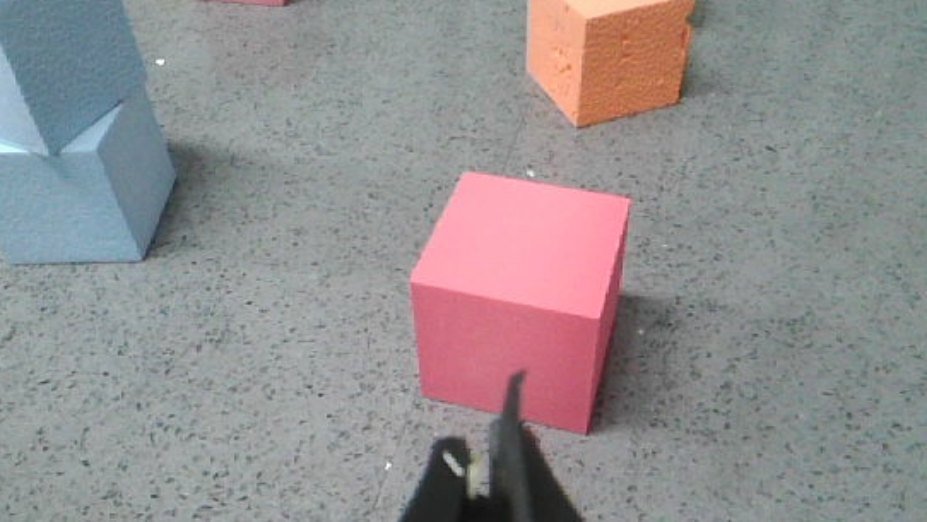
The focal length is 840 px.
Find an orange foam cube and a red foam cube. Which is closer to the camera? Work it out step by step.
Orange foam cube: pixel (609, 33), depth ~ 39.9 cm
Red foam cube: pixel (515, 279), depth ~ 26.6 cm
Compare the depths: 26.6 < 39.9
Closer: red foam cube
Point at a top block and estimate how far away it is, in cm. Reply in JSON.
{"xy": [33, 48], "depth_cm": 30.4}
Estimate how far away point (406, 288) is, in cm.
35.0
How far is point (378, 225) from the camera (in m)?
0.379
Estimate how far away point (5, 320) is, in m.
0.342
